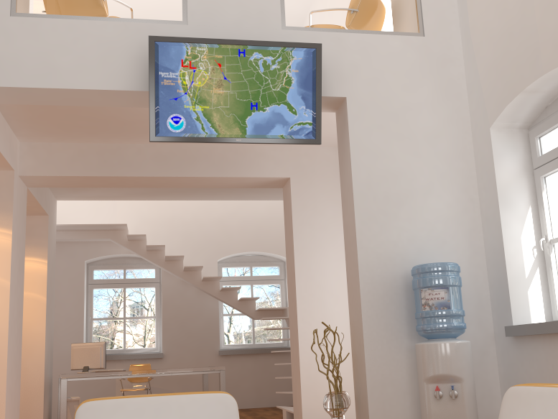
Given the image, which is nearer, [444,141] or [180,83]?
[180,83]

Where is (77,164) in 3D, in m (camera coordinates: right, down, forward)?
(-2.33, -0.52, 7.39)

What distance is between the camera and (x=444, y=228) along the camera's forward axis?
536cm

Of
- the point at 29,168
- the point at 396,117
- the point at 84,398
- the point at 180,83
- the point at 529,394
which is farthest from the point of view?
the point at 84,398

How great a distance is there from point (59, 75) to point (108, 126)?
1.91 meters

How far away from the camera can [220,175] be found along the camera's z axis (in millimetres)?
7664

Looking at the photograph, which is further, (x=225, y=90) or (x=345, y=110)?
(x=345, y=110)

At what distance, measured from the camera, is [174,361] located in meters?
10.9

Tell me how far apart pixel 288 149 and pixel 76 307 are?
204 inches

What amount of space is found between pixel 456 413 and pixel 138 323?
9.36 meters

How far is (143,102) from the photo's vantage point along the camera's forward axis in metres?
5.39

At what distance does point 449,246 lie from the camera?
210 inches

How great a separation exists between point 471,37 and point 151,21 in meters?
2.76

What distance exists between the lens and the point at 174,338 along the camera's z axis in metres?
11.0

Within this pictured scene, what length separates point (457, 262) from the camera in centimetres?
531

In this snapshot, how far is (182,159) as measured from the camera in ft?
25.0

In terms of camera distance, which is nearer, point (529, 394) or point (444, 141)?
point (529, 394)

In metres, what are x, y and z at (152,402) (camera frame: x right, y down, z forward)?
(-0.71, 1.09, 3.56)

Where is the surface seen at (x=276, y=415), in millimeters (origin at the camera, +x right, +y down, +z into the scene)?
(-43, 3065, 9420)

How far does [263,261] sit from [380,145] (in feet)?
22.2

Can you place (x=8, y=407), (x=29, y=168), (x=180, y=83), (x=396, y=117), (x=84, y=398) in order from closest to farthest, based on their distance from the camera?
(x=180, y=83)
(x=396, y=117)
(x=8, y=407)
(x=29, y=168)
(x=84, y=398)

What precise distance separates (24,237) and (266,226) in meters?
5.04

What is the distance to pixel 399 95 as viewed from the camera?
557 centimetres
